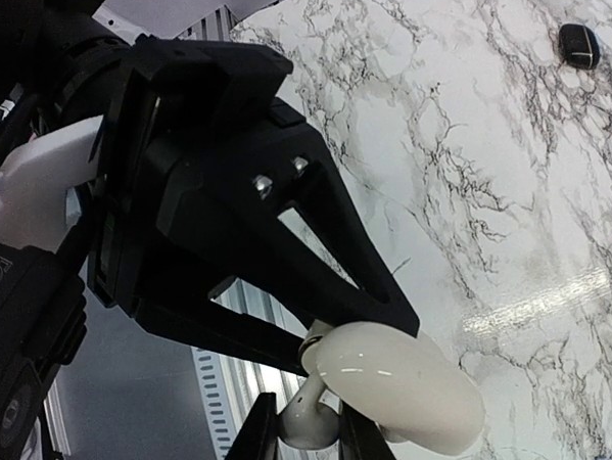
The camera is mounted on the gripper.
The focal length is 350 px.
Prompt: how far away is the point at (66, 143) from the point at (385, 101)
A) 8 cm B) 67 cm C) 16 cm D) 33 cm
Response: D

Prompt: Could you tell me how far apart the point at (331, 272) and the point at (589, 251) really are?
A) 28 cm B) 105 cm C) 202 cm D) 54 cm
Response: A

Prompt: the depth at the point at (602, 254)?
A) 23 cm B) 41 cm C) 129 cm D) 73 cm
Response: A

